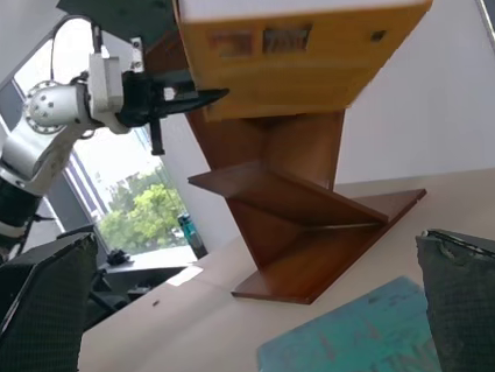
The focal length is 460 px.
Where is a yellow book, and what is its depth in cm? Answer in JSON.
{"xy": [295, 41], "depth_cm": 35.1}
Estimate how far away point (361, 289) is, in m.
0.503
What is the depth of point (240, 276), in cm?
72.2
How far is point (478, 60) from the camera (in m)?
0.787
